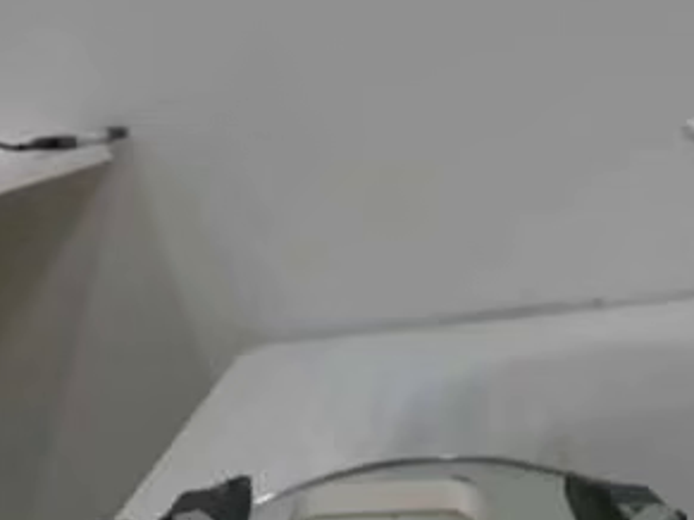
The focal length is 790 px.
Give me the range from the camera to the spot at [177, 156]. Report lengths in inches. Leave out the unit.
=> 29.9
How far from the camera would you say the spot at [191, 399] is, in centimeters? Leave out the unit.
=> 82.2
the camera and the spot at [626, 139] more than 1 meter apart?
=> Nope
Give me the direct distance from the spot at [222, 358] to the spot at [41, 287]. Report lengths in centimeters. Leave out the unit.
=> 20.4
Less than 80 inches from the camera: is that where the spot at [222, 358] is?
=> Yep
